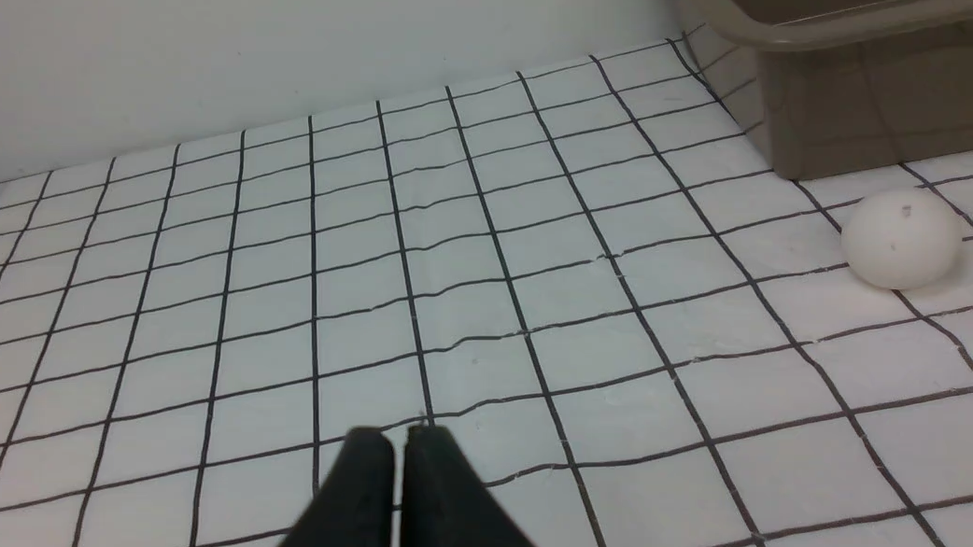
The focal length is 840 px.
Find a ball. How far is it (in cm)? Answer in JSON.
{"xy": [900, 236], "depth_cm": 32.6}
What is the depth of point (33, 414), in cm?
40.2
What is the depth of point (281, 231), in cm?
48.7
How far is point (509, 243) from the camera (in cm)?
42.9
